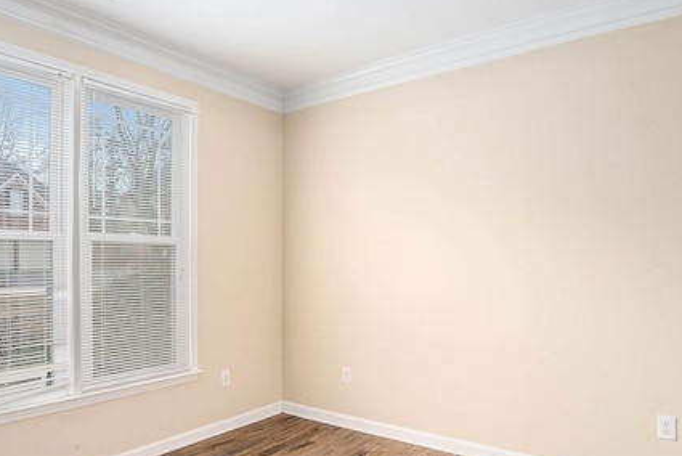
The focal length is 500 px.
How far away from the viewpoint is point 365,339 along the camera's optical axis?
3.89 metres

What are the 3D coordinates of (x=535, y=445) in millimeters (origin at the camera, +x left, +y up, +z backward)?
(-1211, -1372, -3138)

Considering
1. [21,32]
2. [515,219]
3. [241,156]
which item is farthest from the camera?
[241,156]

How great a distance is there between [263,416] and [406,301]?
159cm

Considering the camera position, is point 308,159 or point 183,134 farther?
point 308,159

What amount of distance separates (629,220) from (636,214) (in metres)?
0.05

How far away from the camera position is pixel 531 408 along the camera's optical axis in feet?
10.4

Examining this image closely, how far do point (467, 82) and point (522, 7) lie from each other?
22.1 inches

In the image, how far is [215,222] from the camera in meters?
3.80

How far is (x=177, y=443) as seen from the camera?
334 centimetres

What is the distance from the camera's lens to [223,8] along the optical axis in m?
3.01

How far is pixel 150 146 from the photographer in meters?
3.39

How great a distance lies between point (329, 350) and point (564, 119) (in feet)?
7.72

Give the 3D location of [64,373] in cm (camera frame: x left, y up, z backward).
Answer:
(164, -86, -277)

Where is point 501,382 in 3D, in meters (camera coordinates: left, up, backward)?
(-1.04, -1.02, -3.28)

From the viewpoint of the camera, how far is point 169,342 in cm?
343

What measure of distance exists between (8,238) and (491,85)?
10.1 feet

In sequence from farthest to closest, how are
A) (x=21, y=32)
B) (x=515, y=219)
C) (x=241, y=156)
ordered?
(x=241, y=156) → (x=515, y=219) → (x=21, y=32)

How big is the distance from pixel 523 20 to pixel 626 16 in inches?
21.2

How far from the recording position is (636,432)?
2.86 metres

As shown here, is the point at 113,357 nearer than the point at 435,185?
Yes

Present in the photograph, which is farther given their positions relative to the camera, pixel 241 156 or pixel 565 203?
pixel 241 156

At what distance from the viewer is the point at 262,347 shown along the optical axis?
162 inches
